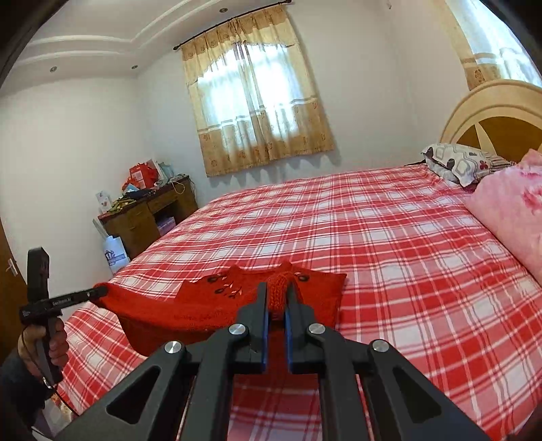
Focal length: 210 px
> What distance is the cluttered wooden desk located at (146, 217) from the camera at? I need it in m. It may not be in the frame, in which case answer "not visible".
1.82 m
